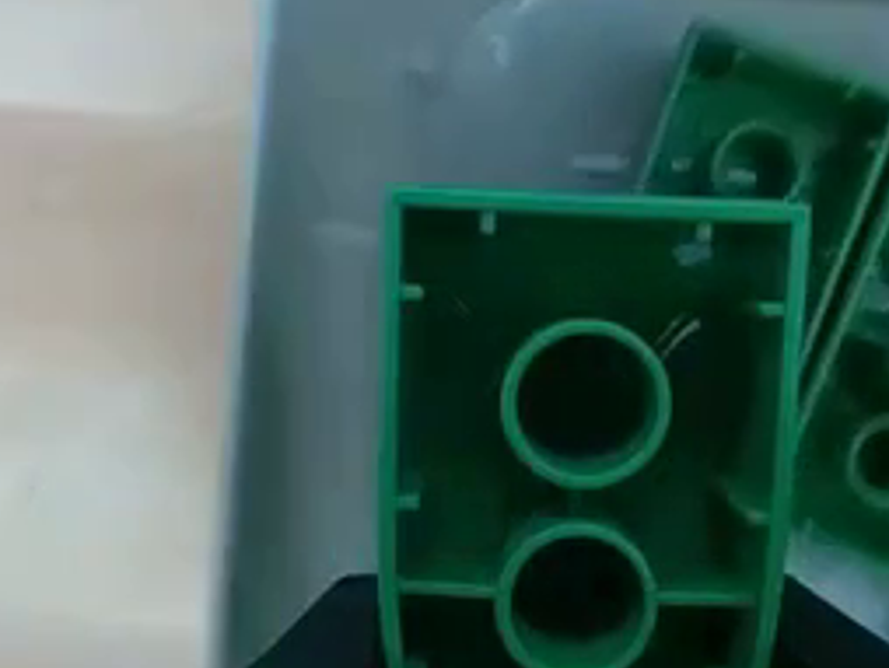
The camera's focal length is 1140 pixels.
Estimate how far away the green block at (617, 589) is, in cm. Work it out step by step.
True size: about 3.1 cm
Endpoints: (382, 580), (773, 596)
Size in the image = sqrt((773 - 382)^2 + (596 - 580)^2) = 391 px
Distance from the camera = focal length * true size / size in the image = 1140 * 3.1 / 391 = 9.0 cm
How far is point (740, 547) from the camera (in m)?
0.092
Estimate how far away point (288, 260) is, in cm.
11.9
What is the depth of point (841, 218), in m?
0.164
